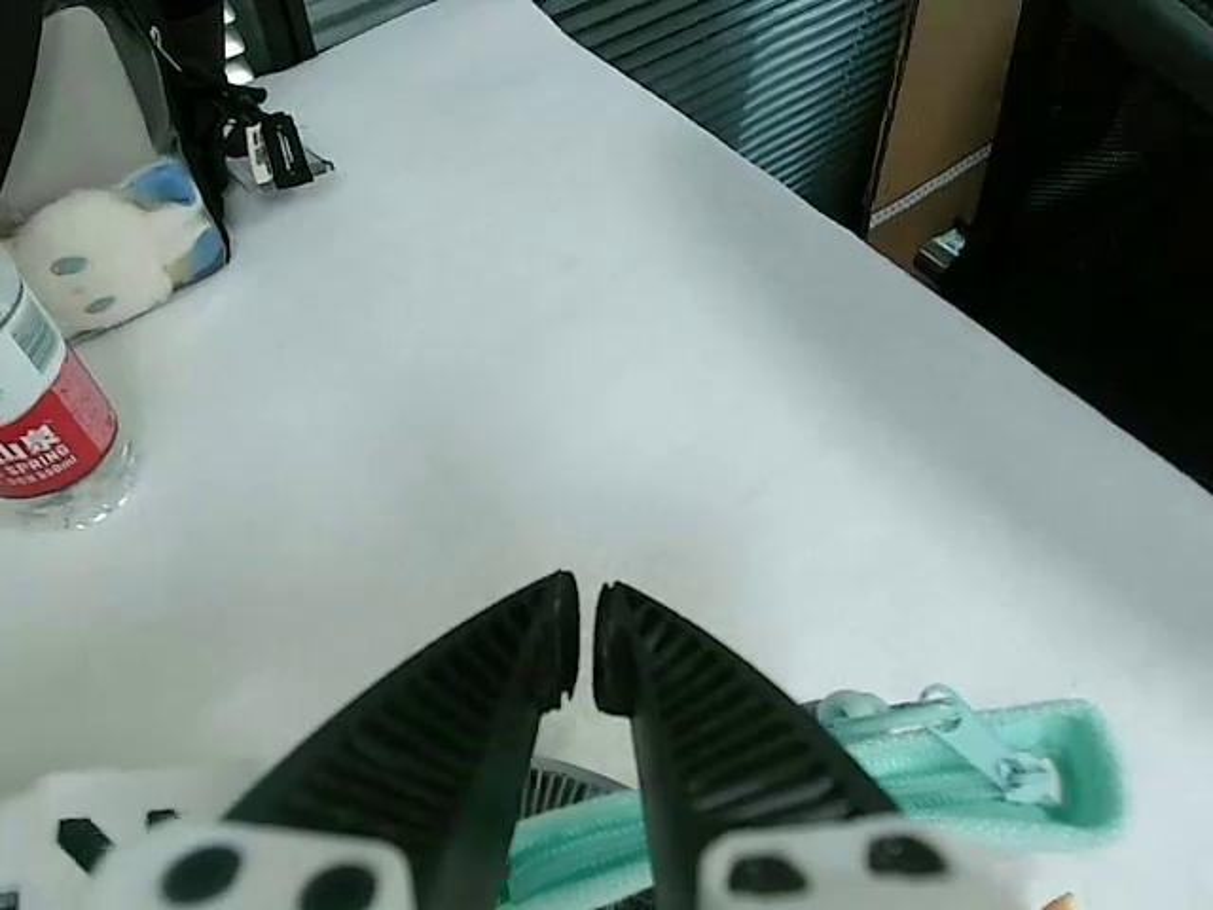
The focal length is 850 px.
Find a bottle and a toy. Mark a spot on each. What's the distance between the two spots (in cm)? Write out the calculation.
Bottle: pixel (46, 429), depth ≈ 35.0 cm
Toy: pixel (103, 237), depth ≈ 42.3 cm
Gap across the image ≈ 9.9 cm
Depth gap = 42.3 - 35.0 = 7.3 cm
Total distance = √(gap across the image² + depth gap²) = √(9.9² + 7.3²) = 12.3 cm
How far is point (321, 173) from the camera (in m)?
0.523
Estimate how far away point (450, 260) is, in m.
0.496
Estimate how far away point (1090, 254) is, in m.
0.496
